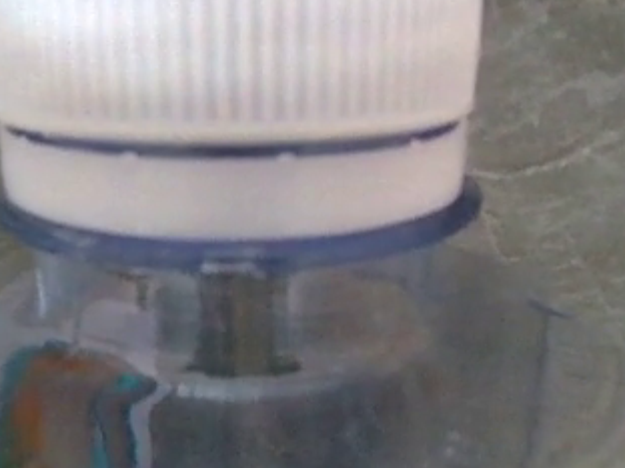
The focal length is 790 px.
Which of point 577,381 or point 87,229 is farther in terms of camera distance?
point 577,381

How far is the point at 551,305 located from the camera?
10.3 cm

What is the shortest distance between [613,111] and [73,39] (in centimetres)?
6.5

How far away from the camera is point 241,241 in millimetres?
81

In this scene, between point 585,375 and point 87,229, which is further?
point 585,375

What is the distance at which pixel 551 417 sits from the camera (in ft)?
0.341

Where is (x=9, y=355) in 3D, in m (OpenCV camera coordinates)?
(-0.035, 0.014, 0.088)

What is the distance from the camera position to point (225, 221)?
79 mm

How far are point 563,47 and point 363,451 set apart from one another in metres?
0.053

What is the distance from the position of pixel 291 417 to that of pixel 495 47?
0.050m

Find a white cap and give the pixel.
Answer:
(231,57)

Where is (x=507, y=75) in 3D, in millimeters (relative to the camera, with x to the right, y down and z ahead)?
(23, -19, 95)

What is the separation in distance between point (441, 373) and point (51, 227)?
1.98 inches

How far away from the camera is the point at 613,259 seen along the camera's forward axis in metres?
0.103

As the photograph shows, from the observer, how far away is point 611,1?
0.094 metres

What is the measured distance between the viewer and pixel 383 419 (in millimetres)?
96

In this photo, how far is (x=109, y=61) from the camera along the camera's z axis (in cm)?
6.7
